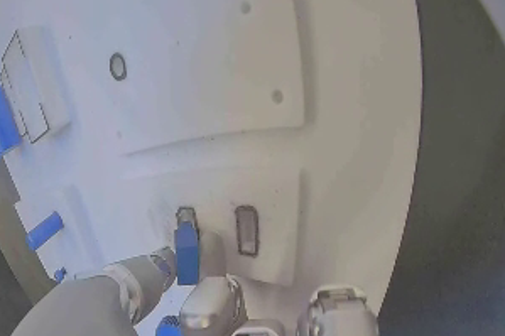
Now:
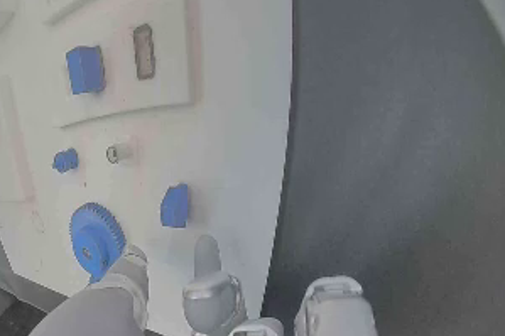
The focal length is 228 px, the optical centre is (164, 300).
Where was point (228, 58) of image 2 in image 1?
[335, 248]
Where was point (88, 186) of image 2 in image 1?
[176, 305]
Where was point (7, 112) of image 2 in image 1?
[78, 221]
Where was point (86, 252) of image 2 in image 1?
out of view
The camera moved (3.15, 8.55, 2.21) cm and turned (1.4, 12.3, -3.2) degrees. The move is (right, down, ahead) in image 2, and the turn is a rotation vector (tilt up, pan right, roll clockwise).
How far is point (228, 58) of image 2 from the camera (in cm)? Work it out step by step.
Match in image 1: (335, 248)
Lens distortion: too large to triangulate
Estimated depth: about 8.9 cm
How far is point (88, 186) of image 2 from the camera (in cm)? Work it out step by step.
Match in image 1: (176, 305)
Lens distortion: too large to triangulate
Estimated depth: about 17.9 cm
